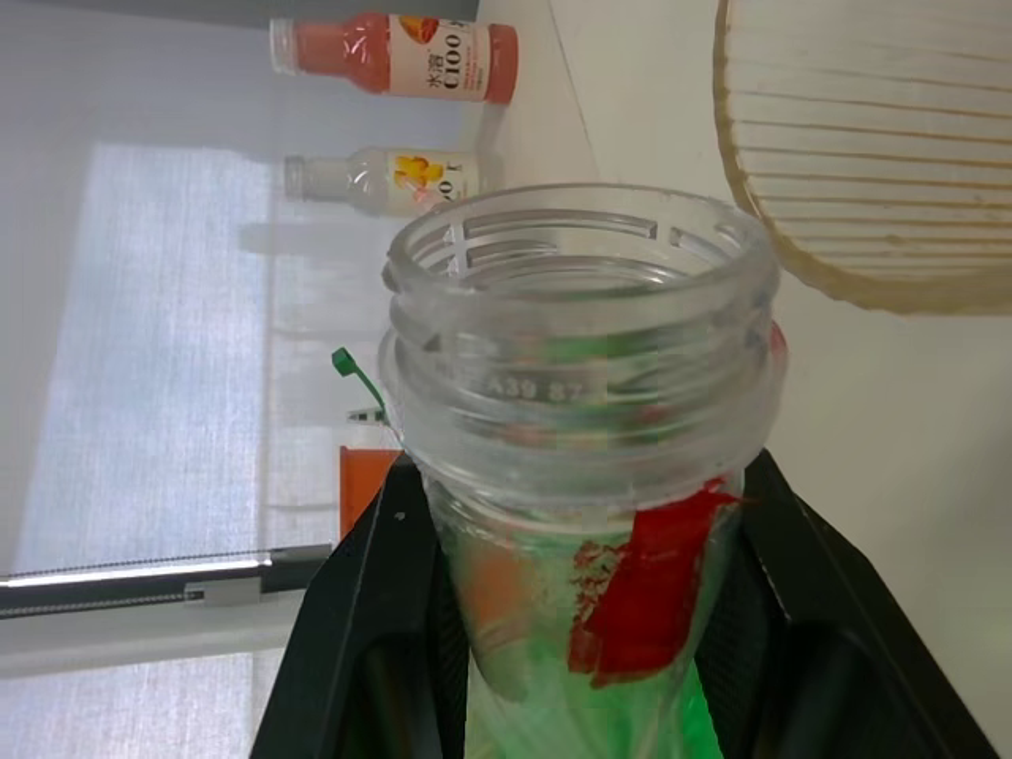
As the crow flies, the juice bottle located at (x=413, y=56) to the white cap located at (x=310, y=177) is 13.6 centimetres.
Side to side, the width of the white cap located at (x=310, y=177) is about 3.5 centimetres.
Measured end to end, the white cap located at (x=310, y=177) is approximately 5.7 centimetres.
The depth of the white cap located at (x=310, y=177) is 54.3 centimetres.
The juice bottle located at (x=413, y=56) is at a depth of 49.8 centimetres.
